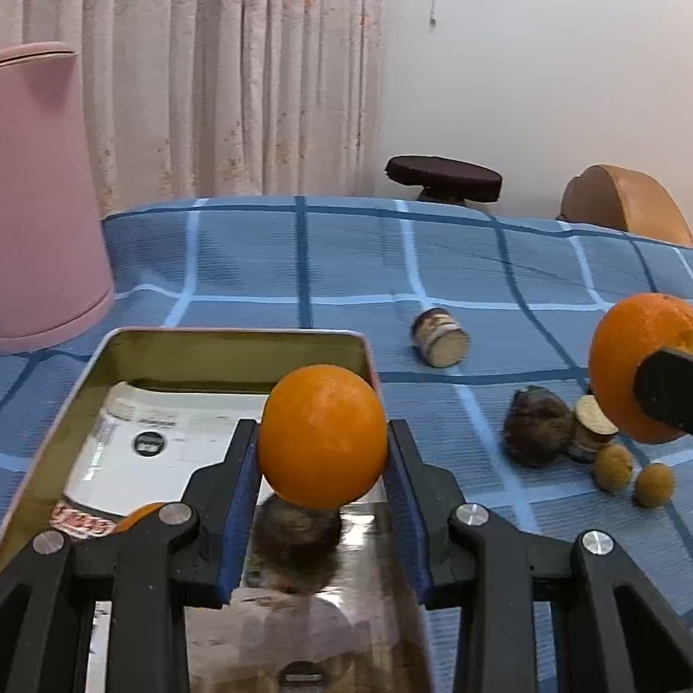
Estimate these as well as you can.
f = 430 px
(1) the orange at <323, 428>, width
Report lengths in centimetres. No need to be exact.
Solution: About 3 cm.
